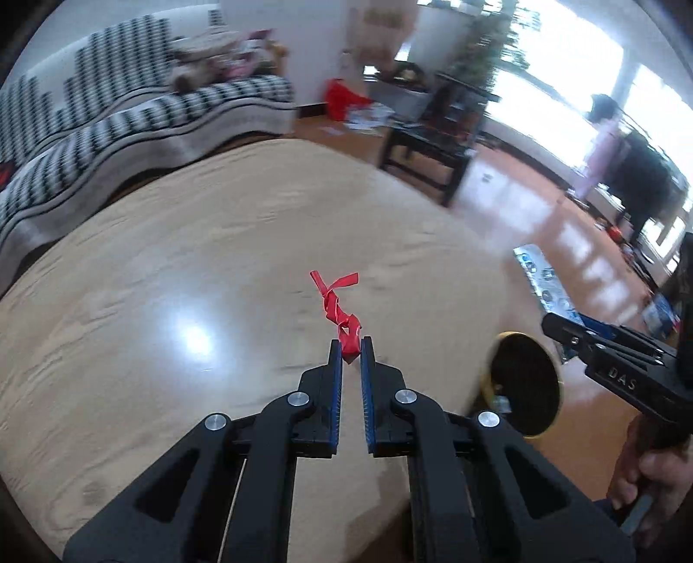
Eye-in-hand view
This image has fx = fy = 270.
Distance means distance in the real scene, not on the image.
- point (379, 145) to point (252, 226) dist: 63 inches
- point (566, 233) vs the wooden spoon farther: no wooden spoon visible
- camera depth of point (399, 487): 6 inches
